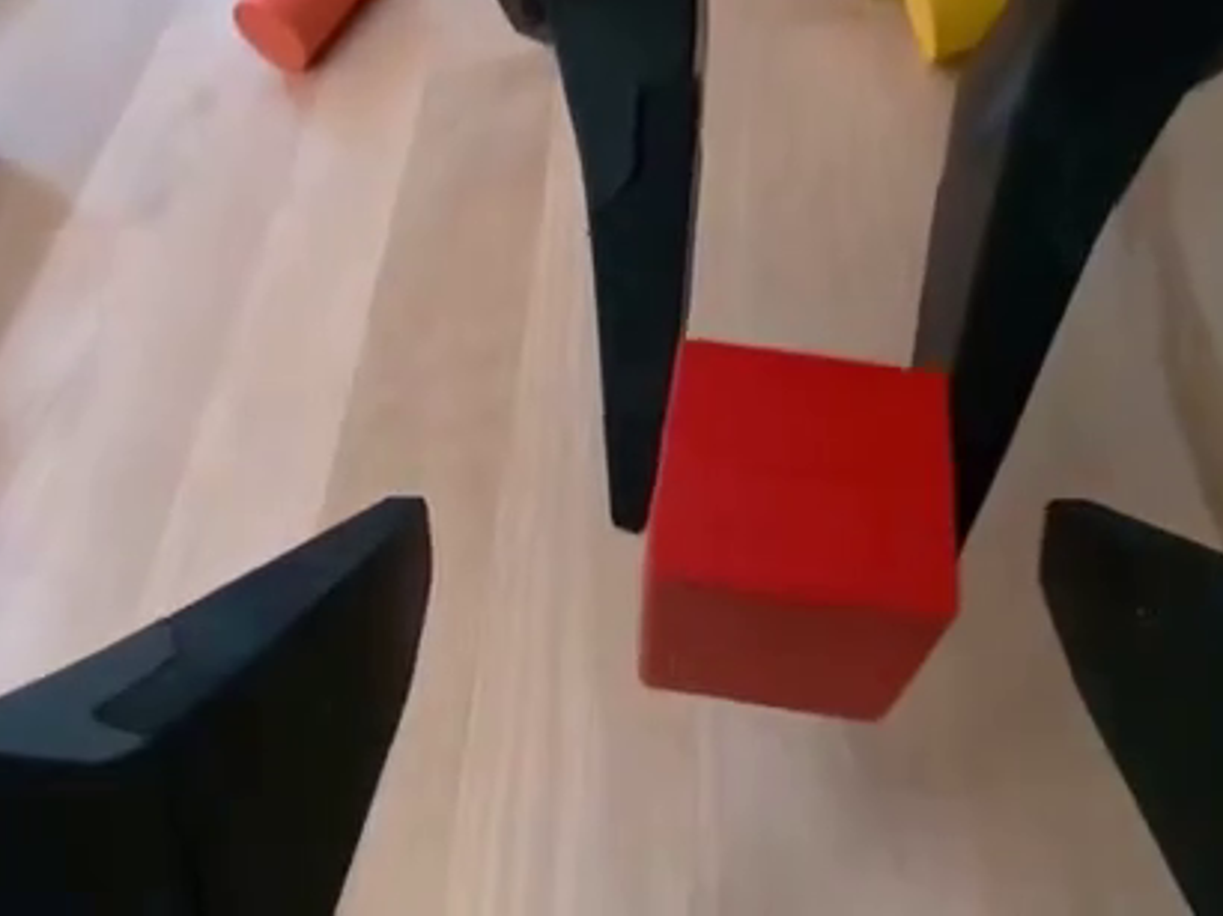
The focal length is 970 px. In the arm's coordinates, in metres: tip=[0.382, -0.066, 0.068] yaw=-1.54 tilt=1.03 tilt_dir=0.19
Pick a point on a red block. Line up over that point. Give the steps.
Red block: pixel (800, 544)
Where the gripper would land: (735, 557)
Offset right in the image ≈ 0.009 m
Offset up in the image ≈ -0.006 m
Image right, in the arm's axes = (cos(yaw), sin(yaw)) = (cos(-1.54), sin(-1.54)) = (0.031, -1.000)
Image up, in the arm's axes = (-sin(yaw), cos(yaw)) = (1.000, 0.031)
Move = offset right × image right + offset up × image up = 0.009 × (0.031, -1.000) + (-0.006) × (1.000, 0.031) = (-0.006, -0.009) m
Goal = tip + move = (0.382, -0.066) + (-0.006, -0.009) = (0.376, -0.075) m
Length of the move = √((-0.006)² + (-0.009)²) = 0.011 m
Lined up already (within 0.02 m)? 0.011 < 0.02, so yes
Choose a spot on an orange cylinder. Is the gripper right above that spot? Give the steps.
Orange cylinder: pixel (296, 7)
Where the gripper would land: (735, 557)
Offset right in the image ≈ -0.146 m
Offset up in the image ≈ 0.255 m
Image right, in the arm's axes = (cos(yaw), sin(yaw)) = (cos(-1.54), sin(-1.54)) = (0.031, -1.000)
Image up, in the arm's axes = (-sin(yaw), cos(yaw)) = (1.000, 0.031)
Move = offset right × image right + offset up × image up = -0.146 × (0.031, -1.000) + 0.255 × (1.000, 0.031) = (0.250, 0.154) m
Goal = tip + move = (0.382, -0.066) + (0.250, 0.154) = (0.632, 0.088) m
Length of the move = √(0.250² + 0.154²) = 0.294 m
Lined up (within 0.02 m)? 0.294 ≥ 0.02, so no
